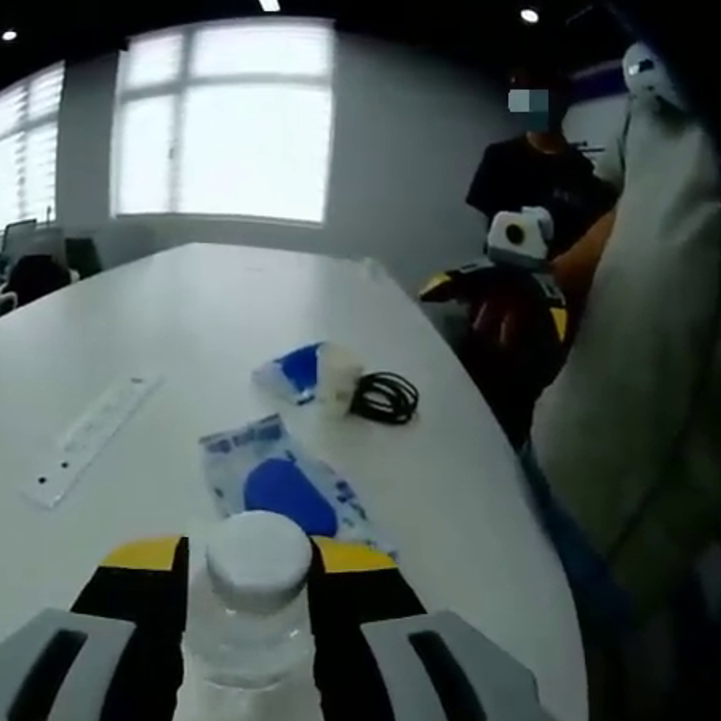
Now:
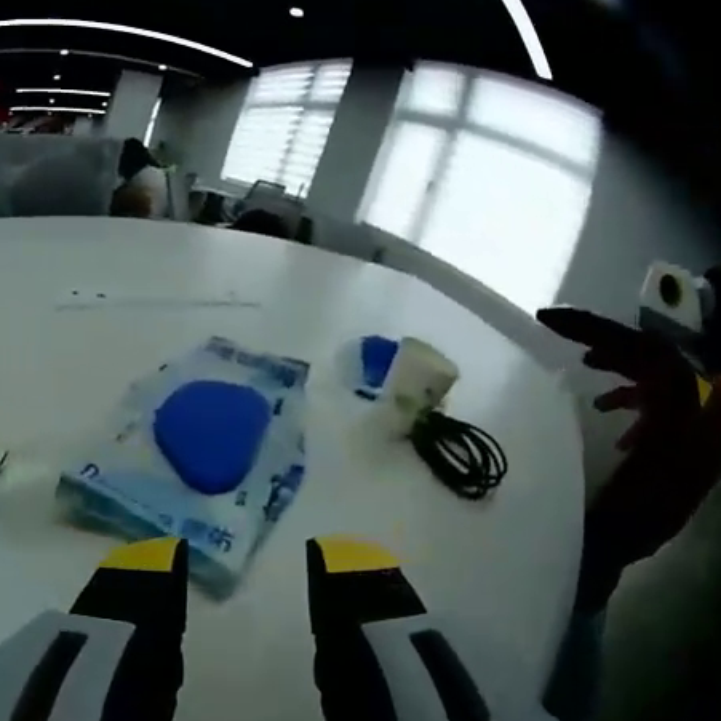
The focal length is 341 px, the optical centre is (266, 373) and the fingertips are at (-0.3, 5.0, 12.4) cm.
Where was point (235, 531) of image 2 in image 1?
[368, 538]
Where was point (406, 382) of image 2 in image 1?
[340, 383]
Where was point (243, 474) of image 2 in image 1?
[332, 509]
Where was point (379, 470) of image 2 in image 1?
[364, 447]
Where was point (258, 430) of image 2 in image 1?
[304, 479]
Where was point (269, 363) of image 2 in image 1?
[257, 432]
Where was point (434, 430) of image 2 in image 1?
[359, 395]
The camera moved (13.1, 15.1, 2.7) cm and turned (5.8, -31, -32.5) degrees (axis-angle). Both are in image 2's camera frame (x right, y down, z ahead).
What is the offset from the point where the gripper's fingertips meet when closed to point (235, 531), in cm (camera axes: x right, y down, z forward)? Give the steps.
Same point in image 1: (368, 538)
Lens distortion: noticeable, but triangulation still works here
With the camera's turn undone = (368, 538) rotated by (-5.8, 31, 32.5) degrees = (459, 742)
Parallax in x = 459 − 235 = 224 px
Pixels from centre = 459 − 266 = 193 px
Depth = (focal length × move right − pixels from centre × move ahead) / parallax = (341 × 13.1 − 193 × 2.7) / 224 = (4467.1 − 521.1) / 224 = 3946 / 224 = 17.6 cm
Right of the camera ≈ -1.7 cm
Down from the camera ≈ 8.9 cm
From the fingertips = (right, down, depth) − fingertips = (-1.7, 8.9, 17.6) − (-0.3, 5.0, 12.4) = (-1.4, 3.9, 5.2) cm
If I closed now, would that point be between the fingertips? no
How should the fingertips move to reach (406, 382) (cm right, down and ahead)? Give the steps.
Same point in image 1: (340, 383)
Lens distortion: small
With the camera's turn undone = (340, 383) rotated by (-5.8, 31, 32.5) degrees = (539, 540)
Parallax in y = 540 − 382 = 158 px
Pixels from centre = 540 − 373 = 167 px
Depth = (focal length × move down − pixels from centre × move ahead) / parallax = (341 × 15.1 − 167 × 2.7) / 158 = (5149.1 − 450.9) / 158 = 4698.2 / 158 = 29.7 cm
Right of the camera ≈ 13.0 cm
Down from the camera ≈ 0.9 cm
From the fingertips = (right, down, depth) − fingertips = (13.0, 0.9, 29.7) − (-0.3, 5.0, 12.4) = (13.3, -4.1, 17.3) cm
If I closed now, would that point be between the fingertips? no
